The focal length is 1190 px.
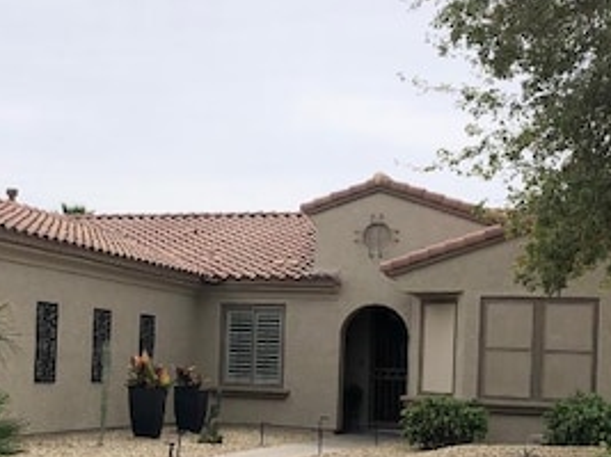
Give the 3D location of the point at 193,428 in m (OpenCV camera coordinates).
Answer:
(-1.96, 3.51, 20.61)

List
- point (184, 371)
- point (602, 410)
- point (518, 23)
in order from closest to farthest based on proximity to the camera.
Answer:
point (518, 23) < point (602, 410) < point (184, 371)

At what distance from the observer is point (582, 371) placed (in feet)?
63.7

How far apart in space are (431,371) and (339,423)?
107 inches

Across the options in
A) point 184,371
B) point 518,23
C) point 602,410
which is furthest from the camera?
point 184,371

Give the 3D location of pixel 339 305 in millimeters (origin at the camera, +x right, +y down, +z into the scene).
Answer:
(641, 1461, 22663)

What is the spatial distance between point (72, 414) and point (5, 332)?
262 cm

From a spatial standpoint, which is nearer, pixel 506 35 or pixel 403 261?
pixel 506 35

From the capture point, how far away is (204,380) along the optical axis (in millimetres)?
23039

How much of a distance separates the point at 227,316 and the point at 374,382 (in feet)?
11.0

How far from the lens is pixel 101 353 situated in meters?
19.5

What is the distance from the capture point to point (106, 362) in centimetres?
1828

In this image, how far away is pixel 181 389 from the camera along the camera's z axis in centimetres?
2034

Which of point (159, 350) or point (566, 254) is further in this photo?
point (159, 350)

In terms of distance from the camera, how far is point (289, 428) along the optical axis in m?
22.6

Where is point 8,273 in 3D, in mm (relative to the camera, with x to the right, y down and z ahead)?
(-4343, 644, 17160)

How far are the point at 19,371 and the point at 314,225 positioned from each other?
7.72m

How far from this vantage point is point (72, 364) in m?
18.7

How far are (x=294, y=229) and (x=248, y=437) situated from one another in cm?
708

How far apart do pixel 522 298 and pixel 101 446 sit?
290 inches

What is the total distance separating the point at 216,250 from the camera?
25.2 m

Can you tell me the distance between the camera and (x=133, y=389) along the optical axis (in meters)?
18.9

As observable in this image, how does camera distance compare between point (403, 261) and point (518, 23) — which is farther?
point (403, 261)
